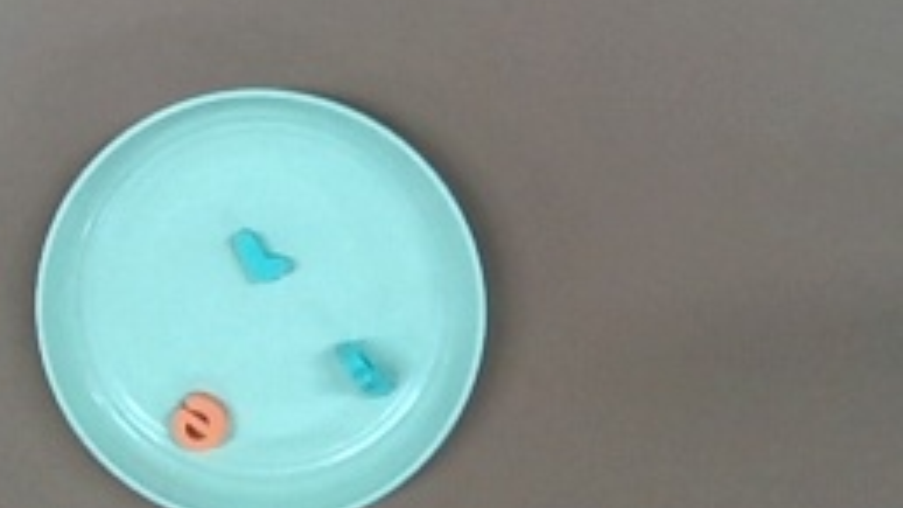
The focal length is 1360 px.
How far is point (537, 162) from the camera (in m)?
0.608
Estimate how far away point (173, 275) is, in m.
0.615
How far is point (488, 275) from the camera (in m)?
0.615
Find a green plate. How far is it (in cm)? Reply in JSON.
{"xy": [162, 303], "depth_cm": 61.7}
